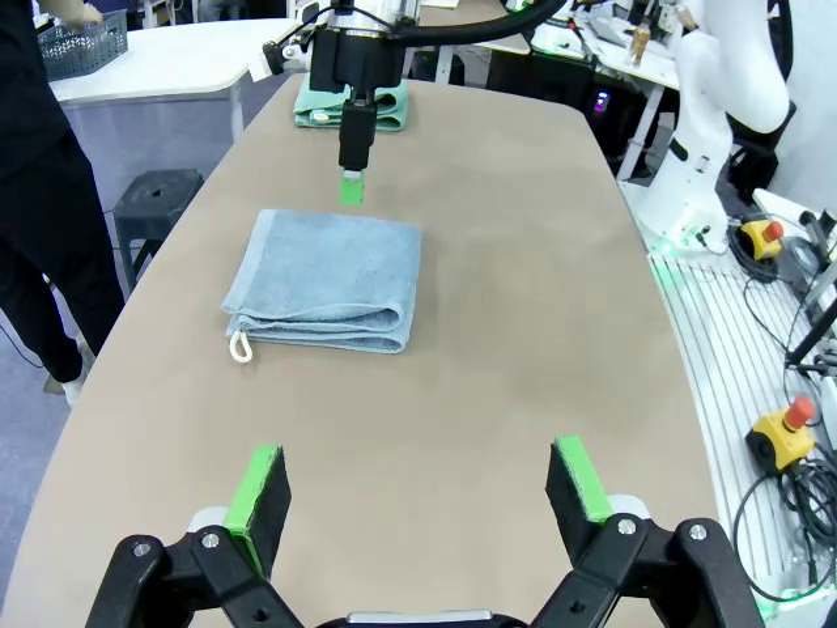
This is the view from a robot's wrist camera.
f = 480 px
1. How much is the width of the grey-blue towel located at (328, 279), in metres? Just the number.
0.188
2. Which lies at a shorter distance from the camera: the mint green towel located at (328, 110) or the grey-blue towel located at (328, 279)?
grey-blue towel
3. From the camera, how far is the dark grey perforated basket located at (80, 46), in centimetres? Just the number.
85.3
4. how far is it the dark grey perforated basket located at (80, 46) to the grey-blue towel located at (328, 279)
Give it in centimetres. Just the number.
109.6
